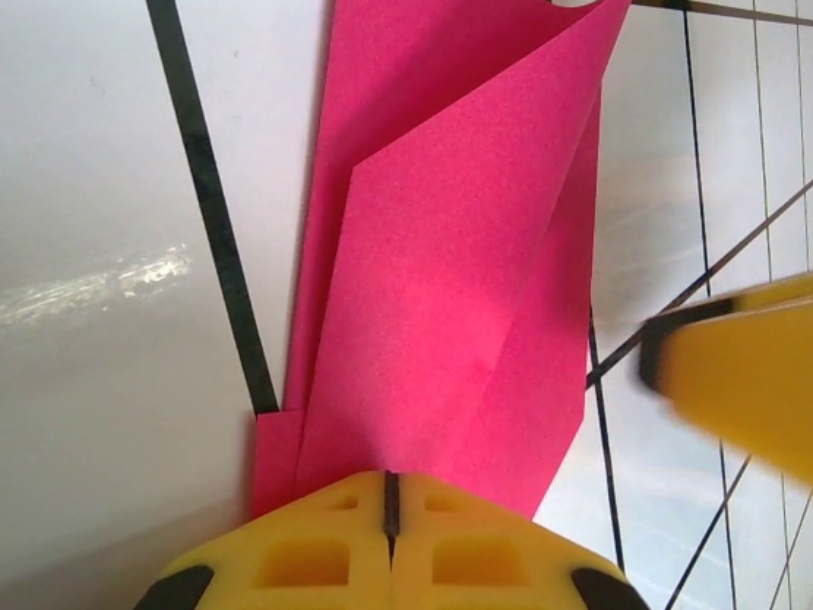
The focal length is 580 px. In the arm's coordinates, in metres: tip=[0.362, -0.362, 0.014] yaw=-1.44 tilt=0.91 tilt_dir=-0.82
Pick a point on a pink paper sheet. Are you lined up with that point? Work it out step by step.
Pink paper sheet: at (442, 303)
Spot straight below the gripper: (366, 493)
Offset right in the image: about 0.013 m
Offset up in the image: about 0.033 m
Image right, in the arm's axes = (cos(yaw), sin(yaw)) = (cos(-1.44), sin(-1.44)) = (0.130, -0.991)
Image up, in the arm's axes = (-sin(yaw), cos(yaw)) = (0.991, 0.130)
Move = offset right * image right + offset up * image up = 0.013 * (0.130, -0.991) + 0.033 * (0.991, 0.130) = (0.034, -0.009) m
Goal = tip + move = (0.362, -0.362) + (0.034, -0.009) = (0.396, -0.371) m
Length of the move = sqrt(0.034^2 + (-0.009)^2) = 0.035 m
Lined up (within 0.02 m)? 0.035 >= 0.02, so no
